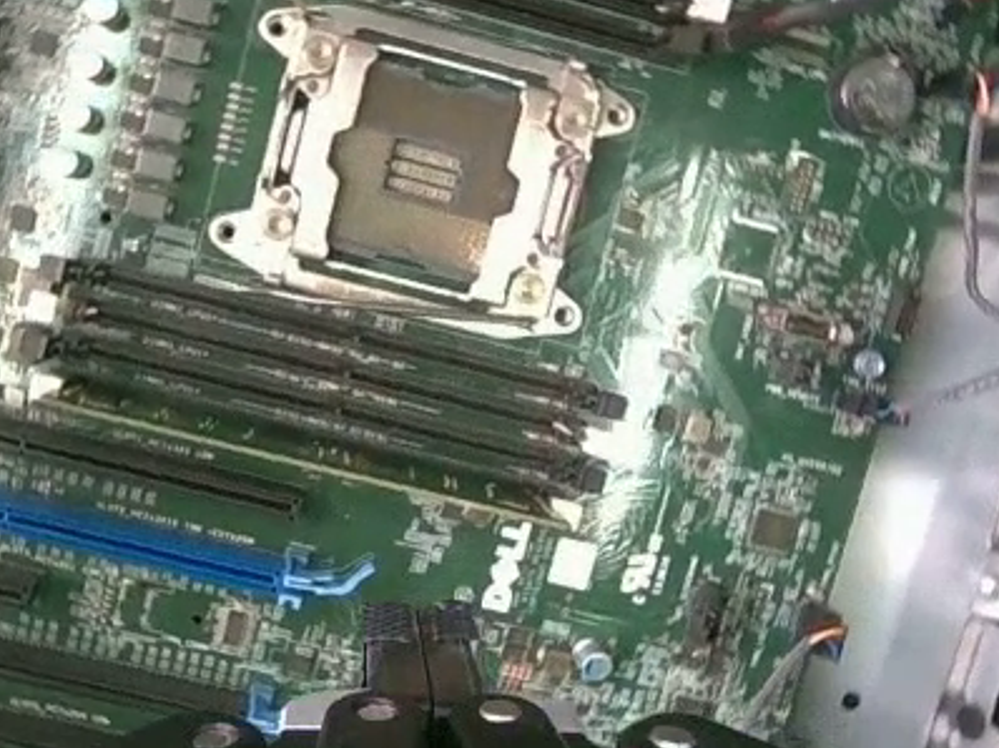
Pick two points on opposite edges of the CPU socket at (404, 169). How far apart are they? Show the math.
Real size: about 8.4 cm
Opposite edges: (268, 137), (576, 211)
Apparent size = sqrt((576 - 268)^2 + (211 - 137)^2) = 317 px
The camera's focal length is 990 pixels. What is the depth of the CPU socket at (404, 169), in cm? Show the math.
Depth = focal length * real size / apparent size = 990 * 8.4 / 317 = 26.2 cm
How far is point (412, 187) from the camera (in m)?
0.27
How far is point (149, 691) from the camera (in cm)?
27.3
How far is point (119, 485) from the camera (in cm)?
27.2
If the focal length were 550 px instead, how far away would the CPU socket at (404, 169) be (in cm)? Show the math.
Depth = focal length * real size / apparent size = 550 * 8.4 / 317 = 14.6 cm
